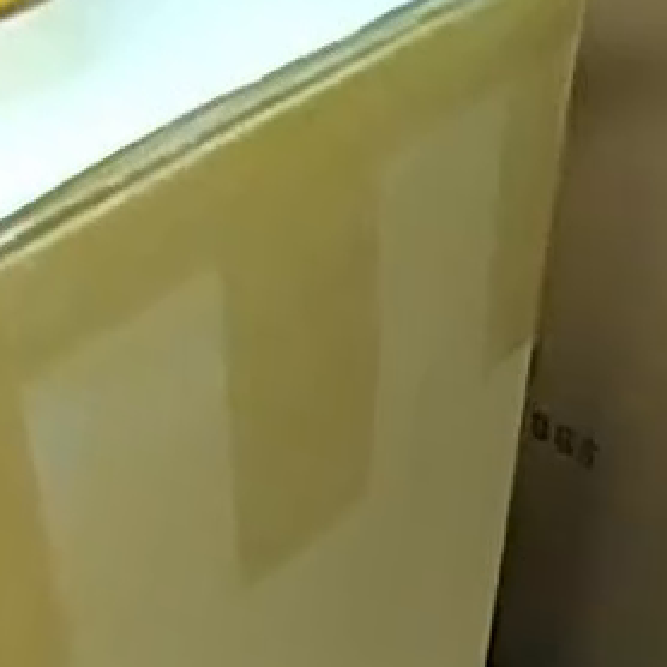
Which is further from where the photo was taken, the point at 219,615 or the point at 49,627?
the point at 219,615

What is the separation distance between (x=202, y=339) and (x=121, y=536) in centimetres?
5.7

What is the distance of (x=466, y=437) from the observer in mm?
532

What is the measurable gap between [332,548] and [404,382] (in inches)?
2.40

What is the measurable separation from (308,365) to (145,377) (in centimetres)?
7.4

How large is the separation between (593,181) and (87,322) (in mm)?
358

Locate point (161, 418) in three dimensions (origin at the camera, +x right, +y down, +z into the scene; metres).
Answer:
(-0.041, 0.020, 0.395)

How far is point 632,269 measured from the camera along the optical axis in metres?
0.691

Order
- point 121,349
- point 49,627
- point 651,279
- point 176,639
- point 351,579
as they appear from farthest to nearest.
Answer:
1. point 651,279
2. point 351,579
3. point 176,639
4. point 49,627
5. point 121,349

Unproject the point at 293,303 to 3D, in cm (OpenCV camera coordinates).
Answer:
(-1.0, -0.8, 43.0)

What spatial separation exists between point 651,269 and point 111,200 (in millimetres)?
384

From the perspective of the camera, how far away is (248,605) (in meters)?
0.483

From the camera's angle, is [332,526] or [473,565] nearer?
[332,526]

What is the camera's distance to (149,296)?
1.206 feet

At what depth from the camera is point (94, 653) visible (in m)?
0.424

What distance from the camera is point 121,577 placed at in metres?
0.418

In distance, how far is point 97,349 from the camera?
363 millimetres

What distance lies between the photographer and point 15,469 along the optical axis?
14.36 inches

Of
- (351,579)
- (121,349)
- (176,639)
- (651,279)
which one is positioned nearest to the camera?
(121,349)

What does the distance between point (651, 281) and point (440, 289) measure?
240mm

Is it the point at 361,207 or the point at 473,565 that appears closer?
the point at 361,207

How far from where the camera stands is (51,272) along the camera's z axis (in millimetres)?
340

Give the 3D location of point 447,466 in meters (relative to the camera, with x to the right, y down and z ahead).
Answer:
(0.037, 0.044, 0.534)
